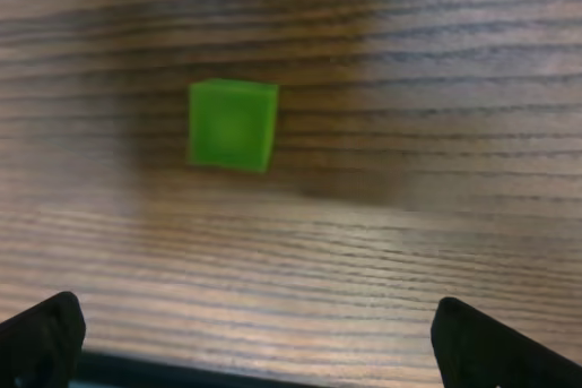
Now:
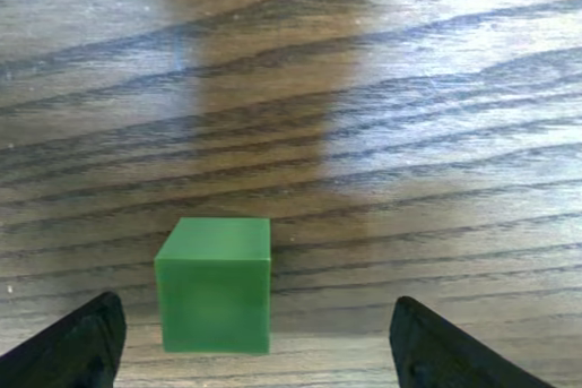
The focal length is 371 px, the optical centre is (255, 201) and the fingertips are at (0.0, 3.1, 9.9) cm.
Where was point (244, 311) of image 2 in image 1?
[250, 135]
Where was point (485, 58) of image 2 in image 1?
out of view
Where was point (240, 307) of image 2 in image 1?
[247, 131]
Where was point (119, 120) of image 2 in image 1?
out of view
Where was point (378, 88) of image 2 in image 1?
out of view
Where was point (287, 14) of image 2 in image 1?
out of view
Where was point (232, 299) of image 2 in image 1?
[242, 124]
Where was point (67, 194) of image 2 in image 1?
[129, 51]
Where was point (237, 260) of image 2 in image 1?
[249, 92]
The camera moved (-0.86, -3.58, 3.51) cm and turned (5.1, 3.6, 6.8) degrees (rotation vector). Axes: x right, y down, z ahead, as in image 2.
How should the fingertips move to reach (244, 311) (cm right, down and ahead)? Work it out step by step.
Same point in image 1: (250, 135)
Lens distortion: small
Without the rotation = (250, 135) rotated by (-5.1, -3.6, -6.8) degrees = (221, 171)
Disparity in y = 171 - 311 = -140 px
Pixels from centre = 171 - 201 = -30 px
Depth = (focal length * move down - pixels from centre * move ahead) / disparity = (371 * (-3.58) - (-30) * 3.51) / (-140) = (-1328.18 - (-105.3)) / (-140) = -1222.88 / (-140) = 8.7 cm
Right of the camera = (x - centre x) * depth / focal length = (244 - 255) * 8.7 / 371 = -0.3 cm
Down from the camera = (y - centre y) * depth / focal length = (311 - 201) * 8.7 / 371 = 2.6 cm
From the fingertips = (right, down, depth) - fingertips = (-0.3, 2.6, 8.7) - (0.0, 3.1, 9.9) = (-0.3, -0.5, -1.2) cm
Is that point where the fingertips would close? yes
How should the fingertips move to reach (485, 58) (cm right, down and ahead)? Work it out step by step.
Same point in image 1: out of view, so can't triangulate
Depth by eye ≈ 9.3 cm
Right of the camera = (x - centre x) * depth / focal length = (485 - 255) * 9.3 / 371 = 5.8 cm
Down from the camera = (y - centre y) * depth / focal length = (58 - 201) * 9.3 / 371 = -3.6 cm
From the fingertips = (right, down, depth) - fingertips = (5.8, -3.6, 9.3) - (0.0, 3.1, 9.9) = (5.8, -6.7, -0.6) cm
Is that point where the fingertips would close? no
